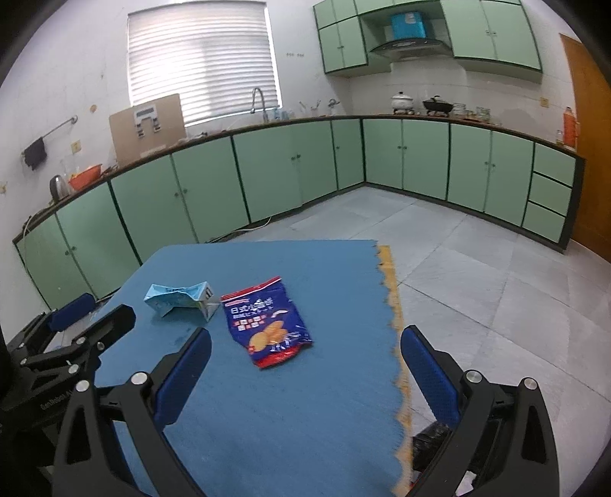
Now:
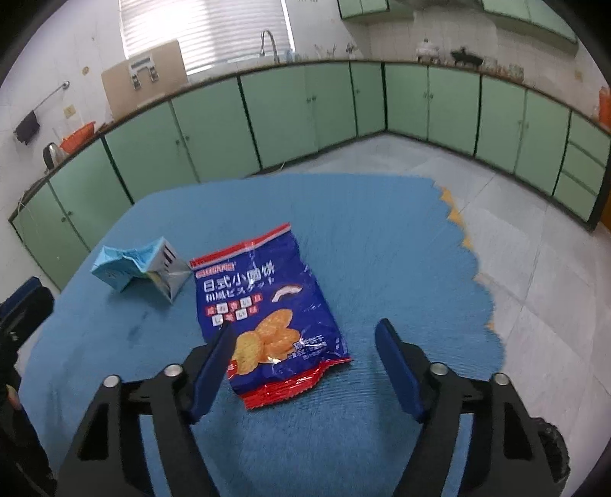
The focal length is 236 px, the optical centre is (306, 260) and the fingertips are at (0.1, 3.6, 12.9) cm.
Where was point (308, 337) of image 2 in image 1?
[291, 332]
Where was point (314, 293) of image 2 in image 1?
[294, 313]
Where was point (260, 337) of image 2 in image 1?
[266, 333]
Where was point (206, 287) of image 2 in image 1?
[233, 311]
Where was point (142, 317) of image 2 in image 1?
[186, 331]
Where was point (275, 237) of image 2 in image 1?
[272, 284]
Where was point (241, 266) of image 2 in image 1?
[252, 300]
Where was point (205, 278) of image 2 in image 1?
[231, 306]
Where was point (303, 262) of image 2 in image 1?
[288, 297]
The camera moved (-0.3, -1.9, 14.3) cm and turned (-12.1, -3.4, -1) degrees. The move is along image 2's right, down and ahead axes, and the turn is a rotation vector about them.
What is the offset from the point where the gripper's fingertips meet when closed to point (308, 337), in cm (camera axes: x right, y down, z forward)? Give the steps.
In image 1: (291, 332)
Lens distortion: small
Corrected for the turn = (291, 332) rotated by (12.1, 3.4, 1) degrees = (305, 280)
Shift in y = 280 − 337 = -57 px
Pixels from centre = 280 − 260 = 20 px
Depth = (focal length × move down − pixels from centre × move ahead) ÷ shift = (236 × (-1.9) − 20 × 14.3) ÷ (-57) = (-448.4 − 286) ÷ (-57) = -734.4 ÷ (-57) = 12.9 cm
Right of the camera = (x − centre x) × depth ÷ focal length = (308 − 306) × 12.9 ÷ 236 = 0.1 cm
Down from the camera = (y − centre y) × depth ÷ focal length = (337 − 260) × 12.9 ÷ 236 = 4.2 cm
Offset = (right, down, depth) − fingertips = (0.1, 4.2, 12.9) − (0.1, 3.6, 12.9) = (0.0, 0.6, 0.0) cm
Is that point where the fingertips would close? yes
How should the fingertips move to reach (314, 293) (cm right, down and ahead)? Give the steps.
In image 1: (294, 313)
Lens distortion: small
Corrected for the turn = (294, 313) rotated by (12.1, 3.4, 1) degrees = (308, 262)
Shift in y = 262 − 293 = -31 px
Pixels from centre = 262 − 260 = 2 px
Depth = (focal length × move down − pixels from centre × move ahead) ÷ shift = (236 × (-1.9) − 2 × 14.3) ÷ (-31) = (-448.4 − 28.6) ÷ (-31) = -477 ÷ (-31) = 15.4 cm
Right of the camera = (x − centre x) × depth ÷ focal length = (314 − 306) × 15.4 ÷ 236 = 0.5 cm
Down from the camera = (y − centre y) × depth ÷ focal length = (293 − 260) × 15.4 ÷ 236 = 2.2 cm
Offset = (right, down, depth) − fingertips = (0.5, 2.2, 15.4) − (0.1, 3.6, 12.9) = (0.4, -1.4, 2.5) cm
Is that point where the fingertips would close? no
